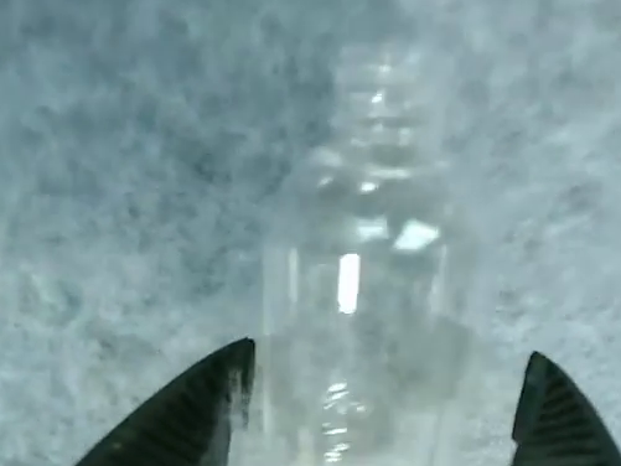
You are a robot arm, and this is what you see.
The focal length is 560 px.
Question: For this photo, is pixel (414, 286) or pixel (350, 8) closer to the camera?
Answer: pixel (350, 8)

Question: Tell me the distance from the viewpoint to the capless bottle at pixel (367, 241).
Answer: I'd say 4.9 in.

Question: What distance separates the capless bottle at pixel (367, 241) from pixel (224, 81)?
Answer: Looks like 1.8 in.

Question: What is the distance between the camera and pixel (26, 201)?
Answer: 4.9 in, roughly.

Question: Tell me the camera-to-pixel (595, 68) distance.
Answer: About 4.2 in.

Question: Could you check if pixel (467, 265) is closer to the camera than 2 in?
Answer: no

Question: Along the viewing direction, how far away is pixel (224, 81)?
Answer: 4.4 in or so.

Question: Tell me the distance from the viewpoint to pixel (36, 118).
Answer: About 4.6 in.

